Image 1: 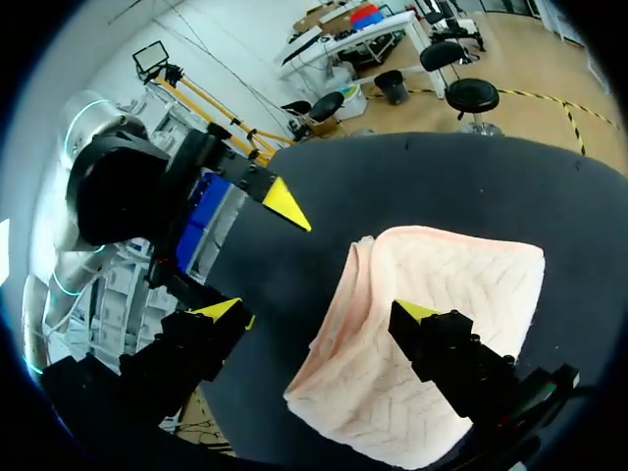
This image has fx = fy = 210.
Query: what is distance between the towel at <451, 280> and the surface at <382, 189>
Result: 0.16 m.
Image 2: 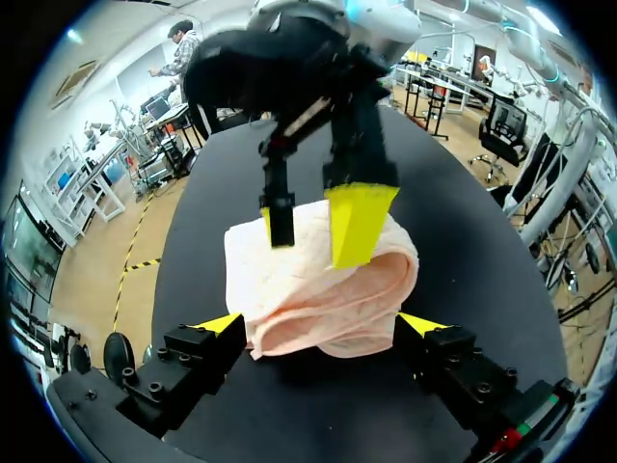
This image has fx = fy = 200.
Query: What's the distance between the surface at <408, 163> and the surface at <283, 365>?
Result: 0.43 m.
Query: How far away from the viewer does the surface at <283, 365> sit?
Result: 0.19 m.
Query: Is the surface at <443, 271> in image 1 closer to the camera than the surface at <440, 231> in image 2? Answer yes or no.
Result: Yes.
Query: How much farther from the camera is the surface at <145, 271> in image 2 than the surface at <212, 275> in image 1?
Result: 0.63 m.
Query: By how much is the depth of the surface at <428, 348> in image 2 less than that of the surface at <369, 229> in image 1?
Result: 0.20 m.
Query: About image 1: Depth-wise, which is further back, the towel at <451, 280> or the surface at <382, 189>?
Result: The surface at <382, 189>.
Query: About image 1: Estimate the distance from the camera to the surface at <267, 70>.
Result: 1.75 m.
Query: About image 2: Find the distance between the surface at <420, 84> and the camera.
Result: 2.28 m.
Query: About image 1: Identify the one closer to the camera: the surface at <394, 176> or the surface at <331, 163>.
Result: The surface at <394, 176>.
